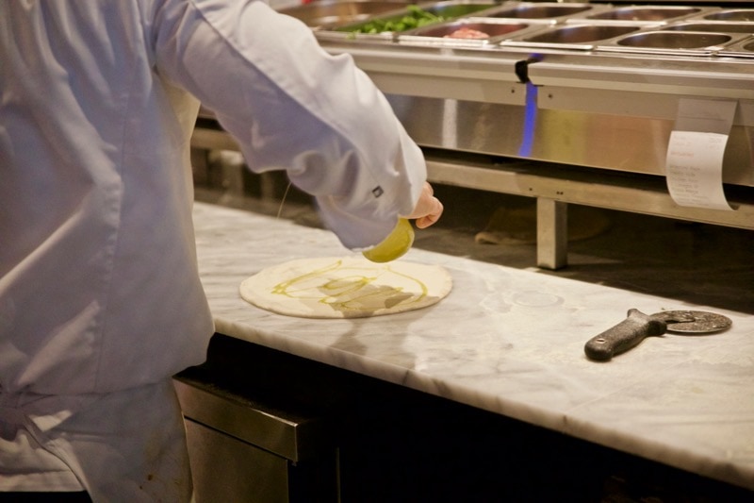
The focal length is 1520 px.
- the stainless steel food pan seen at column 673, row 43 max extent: 0.2m
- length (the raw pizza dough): 0.3m
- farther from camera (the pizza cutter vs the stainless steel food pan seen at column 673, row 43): the stainless steel food pan
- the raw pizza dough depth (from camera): 2.1m
